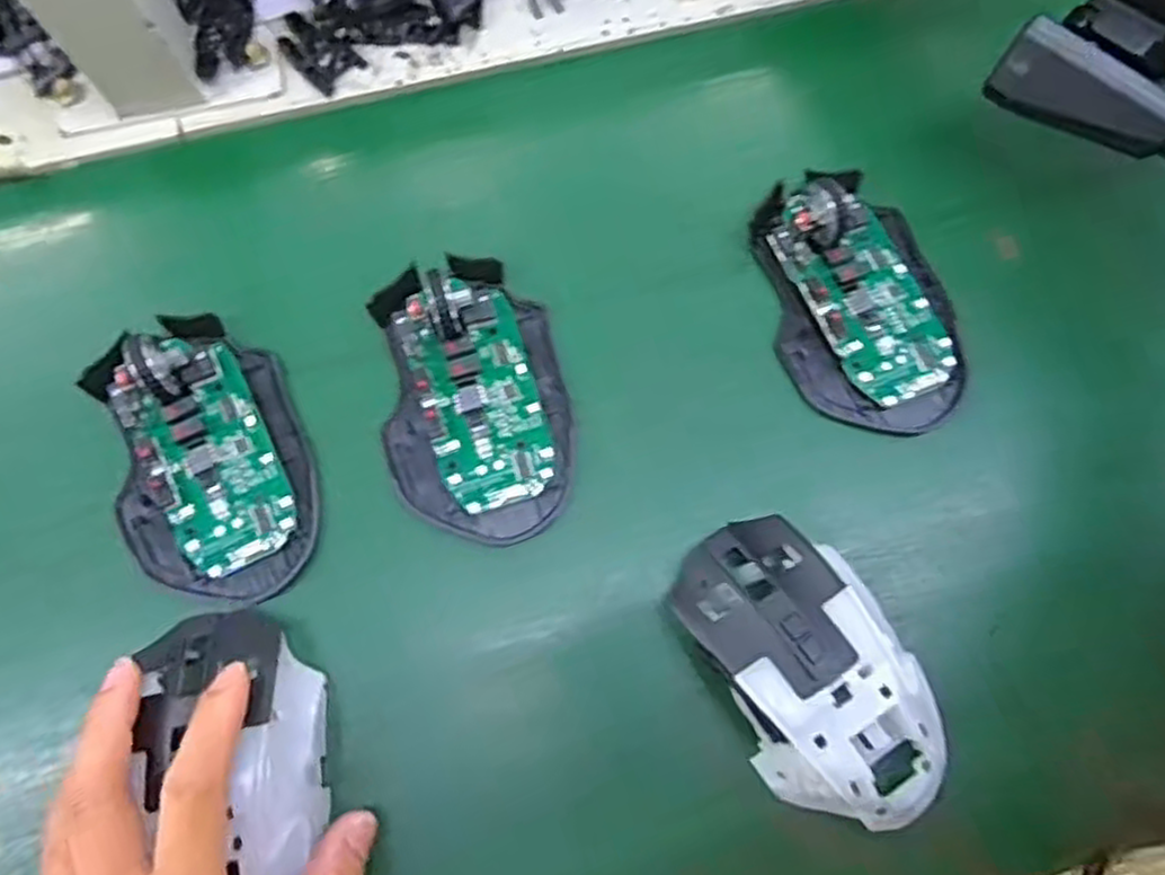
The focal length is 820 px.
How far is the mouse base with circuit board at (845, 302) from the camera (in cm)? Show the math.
Edge pixels: (831, 172), (895, 436)
Physical span ≈ 11.0 cm
Span in the image = √((895 − 831)² + (436 − 172)²) = 272 px
Distance = focal length × physical span / span in the image = 820 × 11.0 / 272 = 33.2 cm
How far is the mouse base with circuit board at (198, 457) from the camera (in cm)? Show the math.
Edge pixels: (164, 315), (249, 603)
Physical span ≈ 11.5 cm
Span in the image = √((249 − 164)² + (603 − 315)²) = 300 px
Distance = focal length × physical span / span in the image = 820 × 11.5 / 300 = 31.4 cm
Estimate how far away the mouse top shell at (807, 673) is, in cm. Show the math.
Edge pixels: (734, 522), (897, 830)
Physical span ≈ 12.4 cm
Span in the image = √((897 − 734)² + (830 − 522)²) = 348 px
Distance = focal length × physical span / span in the image = 820 × 12.4 / 348 = 29.2 cm
